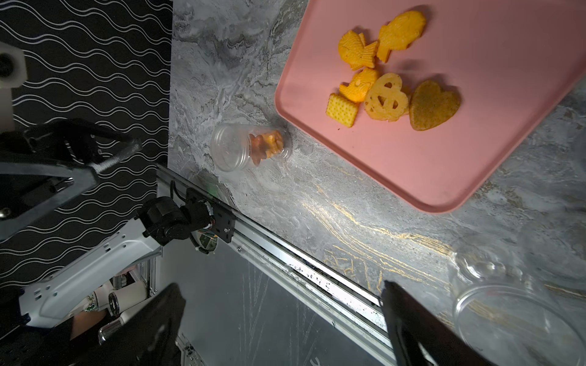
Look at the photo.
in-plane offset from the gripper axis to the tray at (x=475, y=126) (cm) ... right 20.9 / up 3.6
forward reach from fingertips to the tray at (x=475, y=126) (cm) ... 16.4
